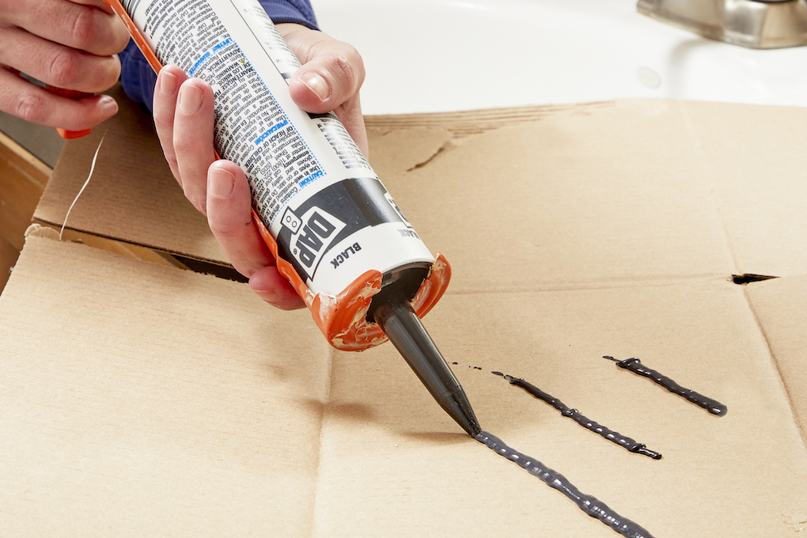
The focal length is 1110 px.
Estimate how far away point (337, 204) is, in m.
0.44
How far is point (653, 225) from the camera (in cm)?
55.4
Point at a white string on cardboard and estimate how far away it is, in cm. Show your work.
Position in the image: (85, 182)
Endpoints: (59, 238), (108, 127)
Apparent span = √((108 - 59)² + (238 - 127)²) = 121 px
True span ≈ 6.2 cm
Distance from the camera = focal length × true span / apparent span = 1110 × 6.2 / 121 = 56.9 cm
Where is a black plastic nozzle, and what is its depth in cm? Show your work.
Position in the image: (426, 361)
Endpoints: (382, 300), (477, 433)
Apparent span = √((477 - 382)² + (433 - 300)²) = 163 px
True span ≈ 6.7 cm
Distance from the camera = focal length × true span / apparent span = 1110 × 6.7 / 163 = 45.6 cm
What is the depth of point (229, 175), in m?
0.45
